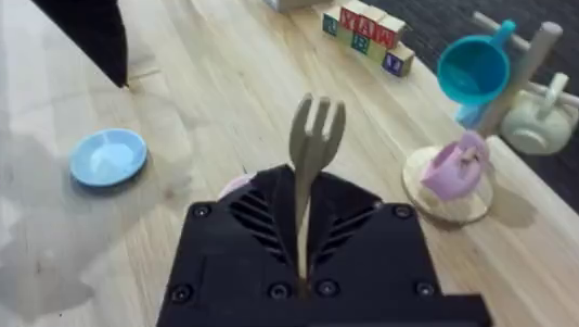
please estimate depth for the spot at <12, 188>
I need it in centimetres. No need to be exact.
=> 42 cm.
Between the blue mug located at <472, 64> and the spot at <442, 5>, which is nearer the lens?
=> The blue mug located at <472, 64>.
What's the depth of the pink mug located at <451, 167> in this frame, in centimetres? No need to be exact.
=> 36 cm.
